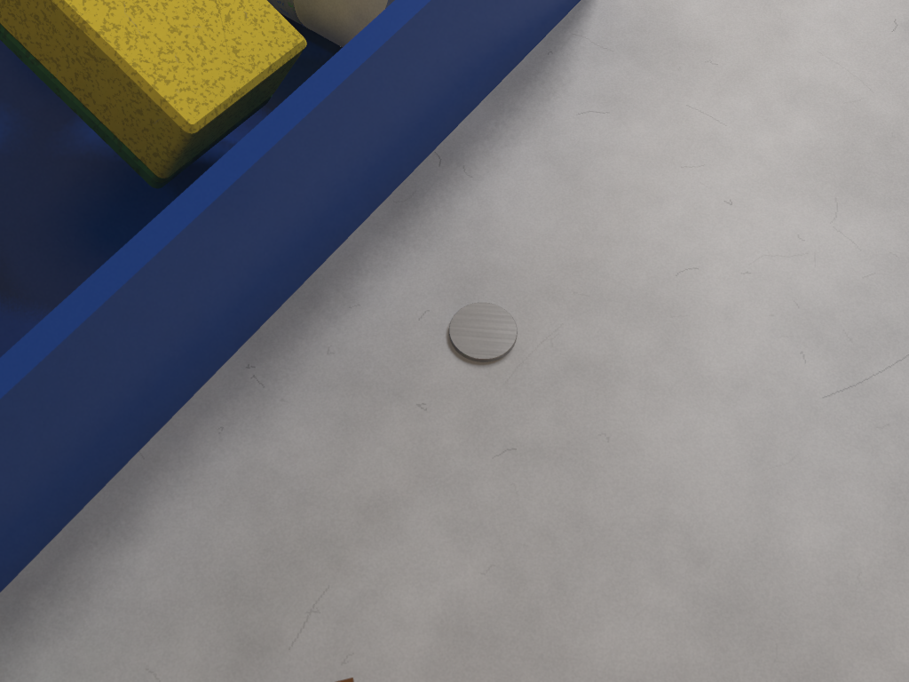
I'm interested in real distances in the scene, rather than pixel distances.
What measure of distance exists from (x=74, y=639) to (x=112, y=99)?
16.6 centimetres

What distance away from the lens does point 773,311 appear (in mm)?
421

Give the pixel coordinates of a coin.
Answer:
(483, 332)

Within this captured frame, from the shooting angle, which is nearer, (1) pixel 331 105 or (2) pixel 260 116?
(1) pixel 331 105

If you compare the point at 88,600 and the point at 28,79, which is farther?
the point at 28,79

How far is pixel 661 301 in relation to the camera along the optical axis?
0.42 m

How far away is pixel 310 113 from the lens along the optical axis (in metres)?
0.36

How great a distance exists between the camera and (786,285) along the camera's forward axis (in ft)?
1.40

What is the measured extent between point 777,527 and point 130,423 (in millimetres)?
202

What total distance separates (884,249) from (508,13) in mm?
161

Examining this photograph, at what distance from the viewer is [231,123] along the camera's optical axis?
0.41 m

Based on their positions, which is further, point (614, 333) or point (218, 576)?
point (614, 333)

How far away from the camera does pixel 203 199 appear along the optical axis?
34.5cm

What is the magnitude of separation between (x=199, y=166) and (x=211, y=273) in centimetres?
9.3

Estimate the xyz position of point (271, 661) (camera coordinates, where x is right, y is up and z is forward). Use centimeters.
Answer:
(-5.3, -9.2, 35.1)

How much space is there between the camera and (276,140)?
358 mm

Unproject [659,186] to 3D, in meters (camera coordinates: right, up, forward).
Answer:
(0.076, 0.057, 0.449)

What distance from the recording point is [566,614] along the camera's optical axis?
360 millimetres
